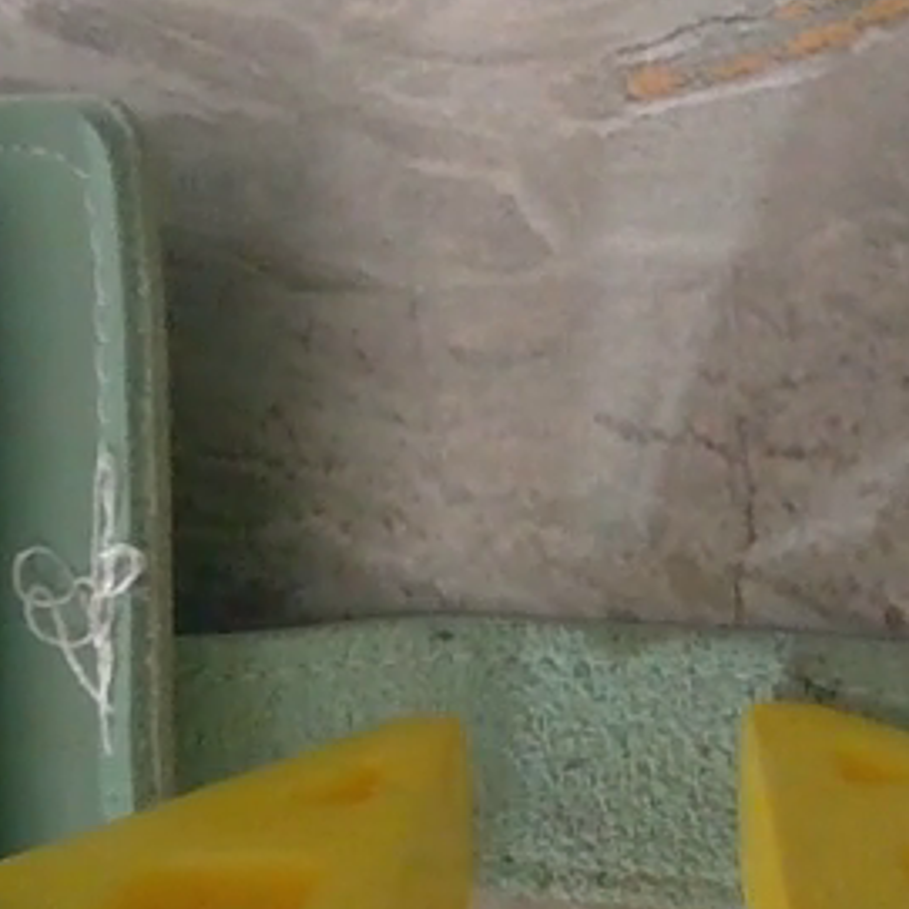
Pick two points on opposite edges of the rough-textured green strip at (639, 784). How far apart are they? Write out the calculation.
Real span ~ 2.2 cm
Endpoints: (633, 905), (648, 627)
Span in pixels = sqrt((648 - 633)**2 + (905 - 627)**2) = 278 px
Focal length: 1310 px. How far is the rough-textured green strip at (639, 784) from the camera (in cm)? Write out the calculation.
Distance from the camera = focal length * real span / span in pixels = 1310 * 2.2 / 278 = 10.4 cm
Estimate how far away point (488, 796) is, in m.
0.103
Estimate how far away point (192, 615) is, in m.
0.111
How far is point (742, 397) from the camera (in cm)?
9.5
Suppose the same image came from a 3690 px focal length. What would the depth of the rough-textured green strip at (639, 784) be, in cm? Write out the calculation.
Distance from the camera = focal length * real span / span in pixels = 3690 * 2.2 / 278 = 29.2 cm
